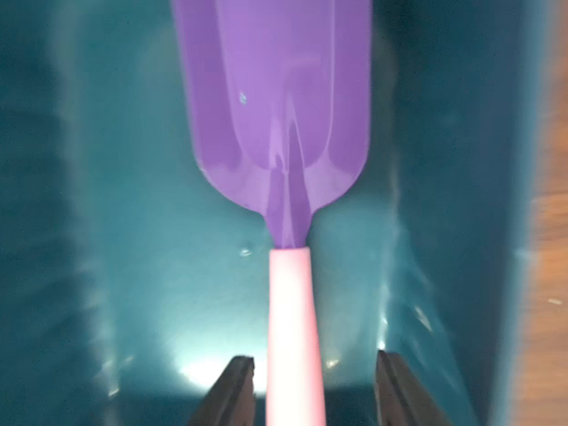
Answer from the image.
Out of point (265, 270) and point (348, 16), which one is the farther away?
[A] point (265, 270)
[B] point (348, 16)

A

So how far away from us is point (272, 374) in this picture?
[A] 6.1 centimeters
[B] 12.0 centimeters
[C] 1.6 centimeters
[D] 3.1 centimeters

B

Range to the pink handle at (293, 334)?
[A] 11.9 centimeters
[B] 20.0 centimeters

A

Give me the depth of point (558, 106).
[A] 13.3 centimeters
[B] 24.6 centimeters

A

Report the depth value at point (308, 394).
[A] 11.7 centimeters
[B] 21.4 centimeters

A

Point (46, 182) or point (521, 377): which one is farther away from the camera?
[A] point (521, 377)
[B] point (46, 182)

A

